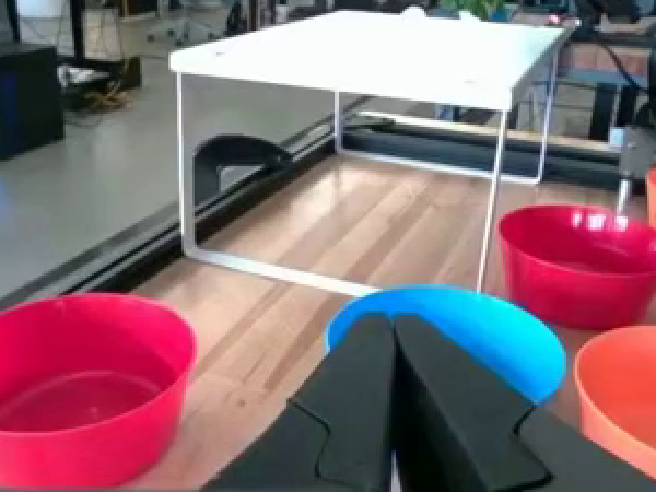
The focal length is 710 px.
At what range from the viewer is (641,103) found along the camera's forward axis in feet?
2.233

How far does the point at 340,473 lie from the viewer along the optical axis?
6.0 cm

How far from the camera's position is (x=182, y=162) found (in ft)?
1.684

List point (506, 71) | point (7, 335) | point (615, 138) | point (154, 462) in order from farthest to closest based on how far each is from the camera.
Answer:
point (615, 138)
point (506, 71)
point (7, 335)
point (154, 462)

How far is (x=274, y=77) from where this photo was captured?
445 mm

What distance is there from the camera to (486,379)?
82mm

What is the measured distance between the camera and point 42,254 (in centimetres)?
229.1

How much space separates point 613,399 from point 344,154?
0.456 metres

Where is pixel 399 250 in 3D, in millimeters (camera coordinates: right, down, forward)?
(56, 3, 556)

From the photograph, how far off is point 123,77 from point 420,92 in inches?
140.58

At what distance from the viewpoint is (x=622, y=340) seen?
36.6cm

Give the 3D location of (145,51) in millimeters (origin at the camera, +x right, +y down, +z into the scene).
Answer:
(-1022, -1092, 3963)

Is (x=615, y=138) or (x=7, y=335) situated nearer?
(x=7, y=335)

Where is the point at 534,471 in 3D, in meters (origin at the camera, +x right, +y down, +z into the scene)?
(0.018, 0.020, 0.062)

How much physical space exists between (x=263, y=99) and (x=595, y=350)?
339.0 centimetres

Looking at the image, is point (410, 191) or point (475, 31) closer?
point (475, 31)

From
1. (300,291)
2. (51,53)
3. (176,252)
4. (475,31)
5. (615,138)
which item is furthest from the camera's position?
(51,53)

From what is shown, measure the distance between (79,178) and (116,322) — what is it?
2716 mm

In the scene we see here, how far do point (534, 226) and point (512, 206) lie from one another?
0.404 ft

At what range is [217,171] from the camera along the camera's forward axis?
670 millimetres

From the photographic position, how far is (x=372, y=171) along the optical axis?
28.19 inches

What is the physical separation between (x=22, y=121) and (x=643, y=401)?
126.63 inches

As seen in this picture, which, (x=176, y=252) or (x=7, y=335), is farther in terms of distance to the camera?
(x=176, y=252)
